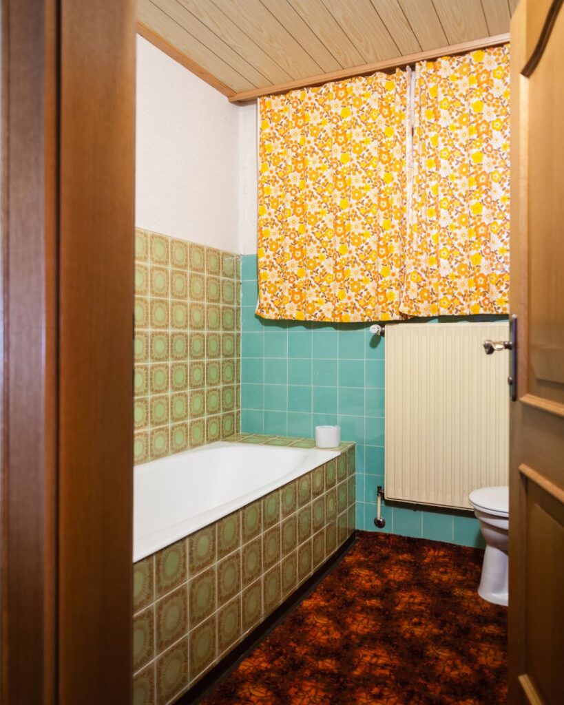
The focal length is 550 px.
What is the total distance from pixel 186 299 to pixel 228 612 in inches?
62.4

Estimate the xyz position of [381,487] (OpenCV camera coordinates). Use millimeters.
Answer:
(545, 734, 3014)

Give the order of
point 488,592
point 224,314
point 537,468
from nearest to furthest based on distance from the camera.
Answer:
point 537,468, point 488,592, point 224,314

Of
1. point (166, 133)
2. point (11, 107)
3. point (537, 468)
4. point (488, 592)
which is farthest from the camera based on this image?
point (166, 133)

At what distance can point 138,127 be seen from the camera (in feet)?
8.35

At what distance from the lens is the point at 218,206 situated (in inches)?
125

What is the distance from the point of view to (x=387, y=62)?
9.23 ft

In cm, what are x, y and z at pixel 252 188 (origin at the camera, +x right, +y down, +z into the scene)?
(-18, -100, 336)

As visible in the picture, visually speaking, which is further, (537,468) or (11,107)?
(537,468)

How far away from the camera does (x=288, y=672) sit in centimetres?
179

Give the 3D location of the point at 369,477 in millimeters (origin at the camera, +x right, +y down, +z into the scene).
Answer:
(484, 692, 3059)

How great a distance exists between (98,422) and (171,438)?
2.07 metres

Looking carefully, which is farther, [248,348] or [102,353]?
[248,348]

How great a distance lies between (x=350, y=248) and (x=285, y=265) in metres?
0.40

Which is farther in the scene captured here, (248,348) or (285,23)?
(248,348)

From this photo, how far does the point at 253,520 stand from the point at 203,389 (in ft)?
3.86

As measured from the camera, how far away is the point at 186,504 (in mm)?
2717

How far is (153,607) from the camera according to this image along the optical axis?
1.47 meters

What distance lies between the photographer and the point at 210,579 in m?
1.72

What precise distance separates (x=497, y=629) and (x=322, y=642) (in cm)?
66

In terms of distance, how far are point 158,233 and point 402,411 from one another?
1.52 m

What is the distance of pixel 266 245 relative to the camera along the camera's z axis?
3.22m

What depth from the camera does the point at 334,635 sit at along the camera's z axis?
201 centimetres
